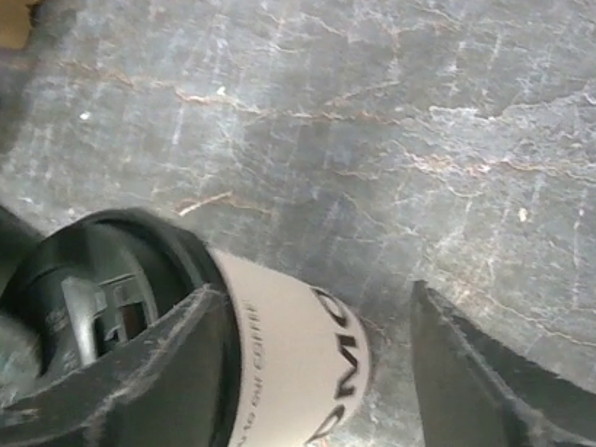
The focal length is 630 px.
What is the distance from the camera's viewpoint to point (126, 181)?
353 mm

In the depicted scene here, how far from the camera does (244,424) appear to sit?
0.162m

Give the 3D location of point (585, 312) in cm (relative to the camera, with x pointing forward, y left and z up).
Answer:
(21.3, -9.9, -3.1)

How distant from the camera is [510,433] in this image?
2.70 inches

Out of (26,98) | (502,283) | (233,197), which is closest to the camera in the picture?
(502,283)

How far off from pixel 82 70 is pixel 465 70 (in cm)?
24.8

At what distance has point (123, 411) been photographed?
78mm

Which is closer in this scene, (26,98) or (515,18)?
(515,18)

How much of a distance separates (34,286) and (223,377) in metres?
0.072

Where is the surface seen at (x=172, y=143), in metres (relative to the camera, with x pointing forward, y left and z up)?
(0.339, 0.066, 0.043)

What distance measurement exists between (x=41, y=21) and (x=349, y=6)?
0.243 meters

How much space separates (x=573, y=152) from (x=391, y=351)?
102mm

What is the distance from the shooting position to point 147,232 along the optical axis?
17.5 centimetres

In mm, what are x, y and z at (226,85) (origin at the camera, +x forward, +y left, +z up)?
(327, 36, 71)

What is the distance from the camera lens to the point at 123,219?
0.181 m

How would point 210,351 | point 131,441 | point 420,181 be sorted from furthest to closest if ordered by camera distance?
1. point 420,181
2. point 210,351
3. point 131,441

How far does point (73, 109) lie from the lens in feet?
1.288

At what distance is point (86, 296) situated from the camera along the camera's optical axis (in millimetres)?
174

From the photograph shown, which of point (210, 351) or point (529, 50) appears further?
point (529, 50)

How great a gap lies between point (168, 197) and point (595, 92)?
8.23 inches

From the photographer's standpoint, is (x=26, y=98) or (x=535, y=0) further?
(x=26, y=98)

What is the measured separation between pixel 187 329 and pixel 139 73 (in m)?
0.284

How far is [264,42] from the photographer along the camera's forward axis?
1.045 ft
